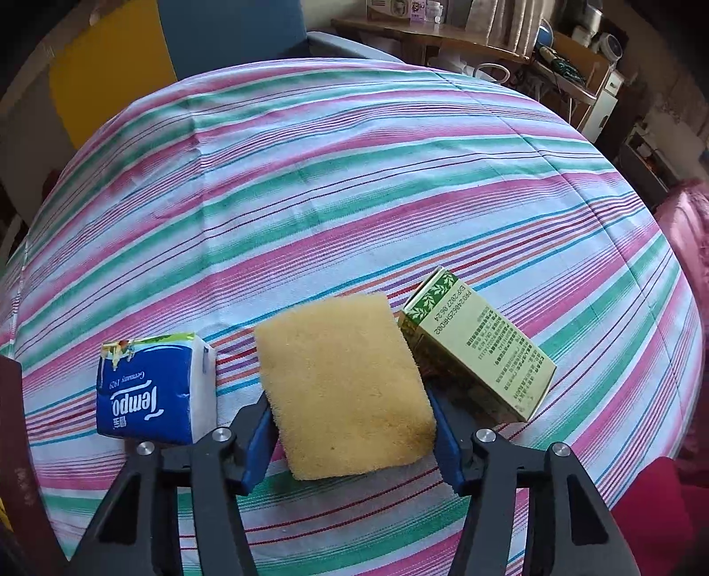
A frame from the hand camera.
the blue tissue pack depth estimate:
9.5 cm
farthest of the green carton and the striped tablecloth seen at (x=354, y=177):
The striped tablecloth
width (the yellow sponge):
5.5 cm
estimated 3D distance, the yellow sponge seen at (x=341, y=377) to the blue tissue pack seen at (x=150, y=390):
8.9 cm
